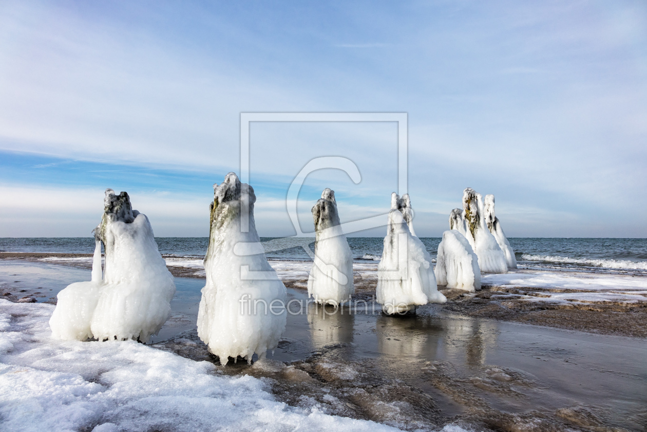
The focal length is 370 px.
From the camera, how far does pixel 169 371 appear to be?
5305 mm

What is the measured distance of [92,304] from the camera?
6.63 metres

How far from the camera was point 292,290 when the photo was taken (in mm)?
14438

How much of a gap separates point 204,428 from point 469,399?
10.6ft

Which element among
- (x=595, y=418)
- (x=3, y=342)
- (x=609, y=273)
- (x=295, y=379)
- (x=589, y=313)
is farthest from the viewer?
(x=609, y=273)

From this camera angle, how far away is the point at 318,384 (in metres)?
5.18

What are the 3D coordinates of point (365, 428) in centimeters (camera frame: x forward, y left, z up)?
(391, -45, -224)

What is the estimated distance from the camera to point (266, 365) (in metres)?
5.86

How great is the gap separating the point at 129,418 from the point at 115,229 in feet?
12.3

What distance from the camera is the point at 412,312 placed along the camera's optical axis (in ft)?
32.5

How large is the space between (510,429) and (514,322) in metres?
5.69

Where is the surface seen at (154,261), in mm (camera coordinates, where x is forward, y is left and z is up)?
(6848, 3122, -829)

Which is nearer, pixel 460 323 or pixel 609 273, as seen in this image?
pixel 460 323

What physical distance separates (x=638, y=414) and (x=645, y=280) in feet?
52.7

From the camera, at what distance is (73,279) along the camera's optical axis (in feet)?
56.4

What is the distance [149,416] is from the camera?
4.14 metres

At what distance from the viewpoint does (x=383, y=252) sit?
10242 millimetres

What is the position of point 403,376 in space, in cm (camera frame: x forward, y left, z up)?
(555, -119, -239)

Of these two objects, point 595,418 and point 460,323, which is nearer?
point 595,418

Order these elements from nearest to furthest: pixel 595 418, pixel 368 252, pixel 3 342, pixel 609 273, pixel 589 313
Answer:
pixel 595 418
pixel 3 342
pixel 589 313
pixel 609 273
pixel 368 252

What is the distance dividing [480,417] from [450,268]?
10354 mm

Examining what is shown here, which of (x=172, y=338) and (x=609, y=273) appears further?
(x=609, y=273)

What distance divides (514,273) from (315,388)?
17419mm
